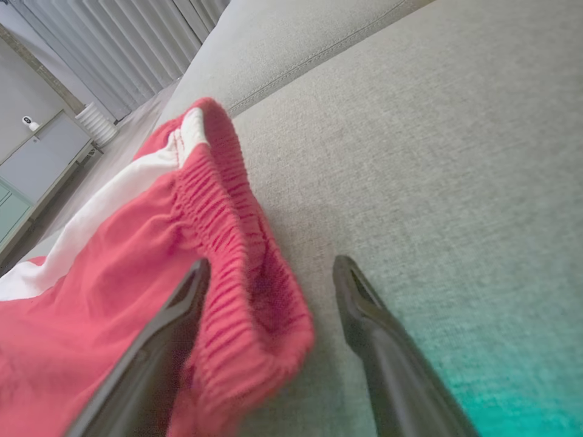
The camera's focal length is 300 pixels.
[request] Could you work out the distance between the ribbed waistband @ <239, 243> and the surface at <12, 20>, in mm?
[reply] 4388 mm or so.
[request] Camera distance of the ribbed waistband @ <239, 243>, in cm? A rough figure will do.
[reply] It's about 9 cm away.
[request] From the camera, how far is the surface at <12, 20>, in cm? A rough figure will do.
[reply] 282 cm, roughly.
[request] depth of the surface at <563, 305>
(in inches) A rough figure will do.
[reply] Depth: 3 in.
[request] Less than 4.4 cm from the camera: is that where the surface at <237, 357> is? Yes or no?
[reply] no
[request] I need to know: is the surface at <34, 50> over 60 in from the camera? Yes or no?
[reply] yes
